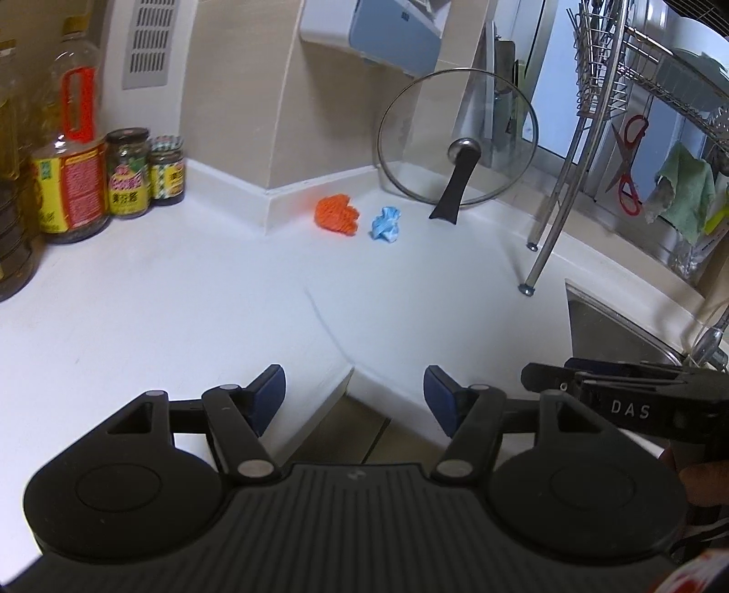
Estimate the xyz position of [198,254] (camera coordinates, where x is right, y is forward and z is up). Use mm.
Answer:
(-188, 378, 41)

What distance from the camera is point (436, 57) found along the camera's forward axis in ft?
1.620

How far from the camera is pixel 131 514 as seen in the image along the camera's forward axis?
0.040m

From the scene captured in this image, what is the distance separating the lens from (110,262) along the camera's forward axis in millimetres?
324

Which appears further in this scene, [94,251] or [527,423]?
[94,251]

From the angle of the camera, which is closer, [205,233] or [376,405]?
[376,405]

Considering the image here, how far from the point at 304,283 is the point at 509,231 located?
551 millimetres

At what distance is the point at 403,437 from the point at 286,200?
333 mm

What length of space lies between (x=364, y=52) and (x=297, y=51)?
3.16 inches

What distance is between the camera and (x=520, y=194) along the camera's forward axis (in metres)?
0.692

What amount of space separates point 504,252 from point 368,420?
0.439 metres

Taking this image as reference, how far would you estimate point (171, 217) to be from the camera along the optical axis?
0.435 m

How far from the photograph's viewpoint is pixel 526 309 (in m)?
0.451

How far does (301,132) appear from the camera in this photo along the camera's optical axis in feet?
1.389

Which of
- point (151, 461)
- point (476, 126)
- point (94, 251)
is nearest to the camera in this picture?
point (151, 461)

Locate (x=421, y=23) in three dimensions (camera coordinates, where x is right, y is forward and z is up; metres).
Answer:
(0.100, 0.389, 0.398)

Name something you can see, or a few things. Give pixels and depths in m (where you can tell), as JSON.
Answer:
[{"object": "white kitchen counter", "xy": [192, 292], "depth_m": 0.322}, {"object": "crumpled blue wad", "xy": [385, 224], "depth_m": 0.499}, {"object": "propped glass lid", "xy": [457, 137]}, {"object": "orange wad", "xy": [337, 215], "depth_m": 0.482}]

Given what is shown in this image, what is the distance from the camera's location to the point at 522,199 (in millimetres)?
692
